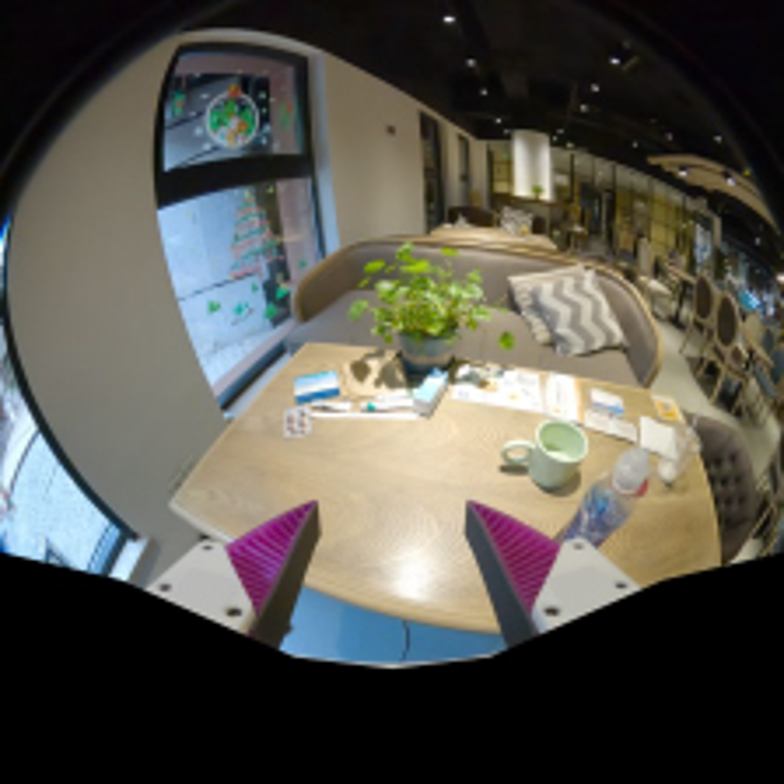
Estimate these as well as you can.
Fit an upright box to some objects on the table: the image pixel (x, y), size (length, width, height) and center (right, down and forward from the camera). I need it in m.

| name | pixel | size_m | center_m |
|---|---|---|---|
| light green mug | [519, 453] | [0.154, 0.103, 0.078] | [0.273, 0.112, 0.484] |

